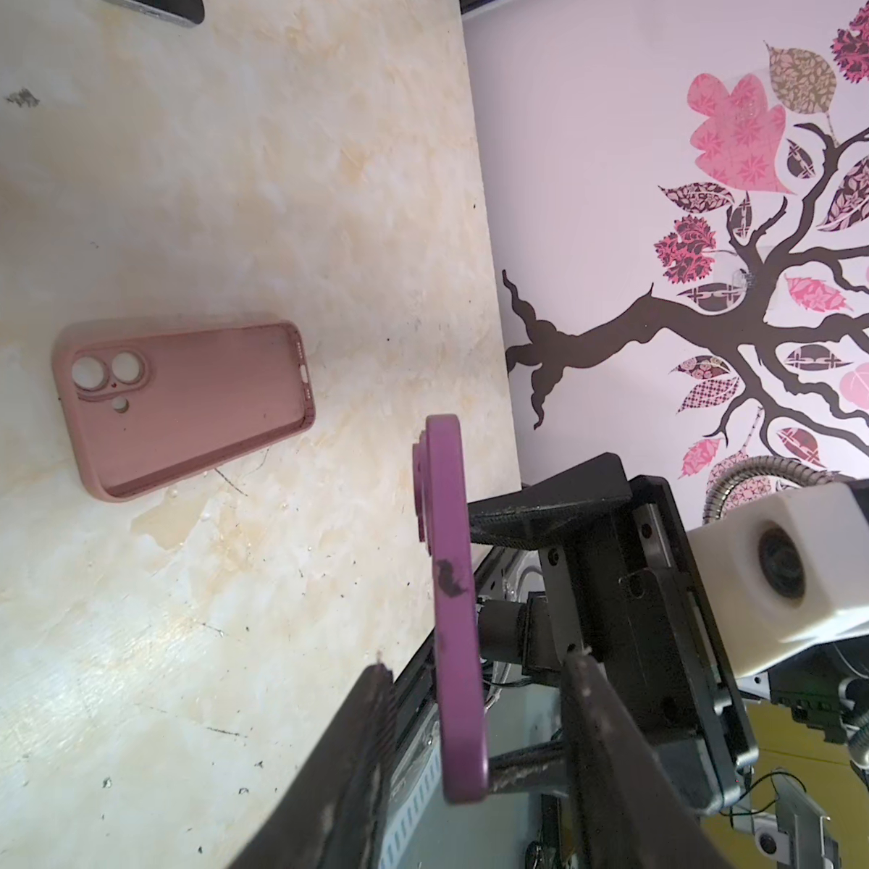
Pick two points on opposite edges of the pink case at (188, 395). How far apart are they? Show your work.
Physical span ≈ 15.1 cm
Edges: (66, 420), (307, 371)
Span in the image = √((307 − 66)² + (420 − 371)²) = 246 px
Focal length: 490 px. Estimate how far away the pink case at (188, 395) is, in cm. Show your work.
Distance = focal length × physical span ÷ span in the image = 490 × 15.1 ÷ 246 = 30.1 cm
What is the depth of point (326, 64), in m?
0.401
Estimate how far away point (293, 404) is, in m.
0.347
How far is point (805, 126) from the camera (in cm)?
61.4
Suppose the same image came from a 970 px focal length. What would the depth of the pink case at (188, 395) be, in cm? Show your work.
Distance = focal length × physical span ÷ span in the image = 970 × 15.1 ÷ 246 = 59.5 cm
